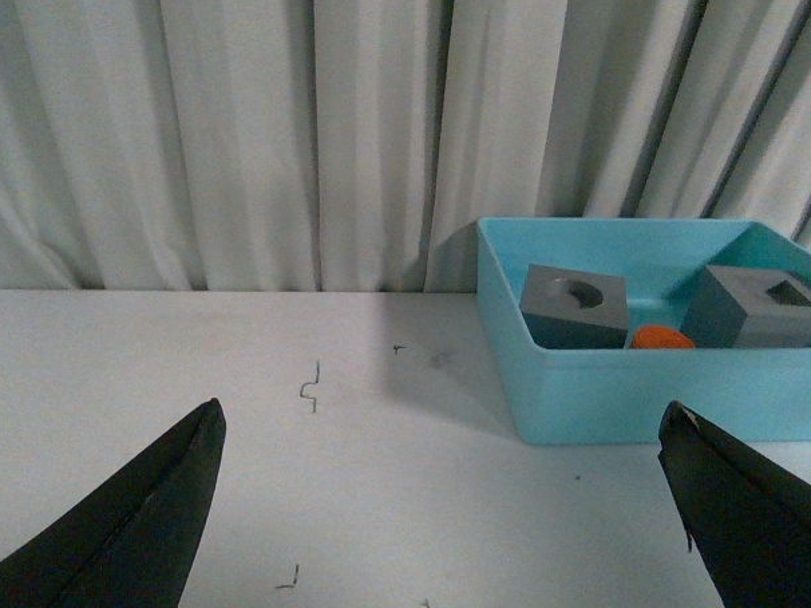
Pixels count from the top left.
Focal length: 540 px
end effector tip to the box at pixel (568, 394) distance (meters) ... 0.323
